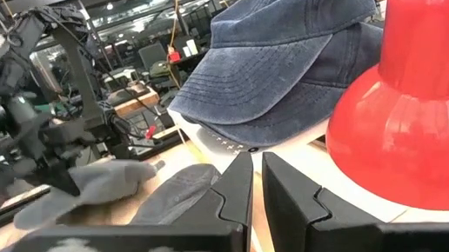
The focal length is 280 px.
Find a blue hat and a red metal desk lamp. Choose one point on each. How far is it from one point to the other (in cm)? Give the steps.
Blue hat: pixel (284, 24), depth: about 24.1 cm
Red metal desk lamp: pixel (421, 136), depth: about 16.7 cm
Gap across the image: about 11.5 cm
Depth gap = 24.1 - 16.7 = 7.4 cm
Total distance = sqrt(gap across the image^2 + depth gap^2) = sqrt(11.5^2 + 7.4^2) = 13.7 cm
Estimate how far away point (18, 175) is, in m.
0.434
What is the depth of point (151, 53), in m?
4.112
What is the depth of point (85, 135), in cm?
55.3
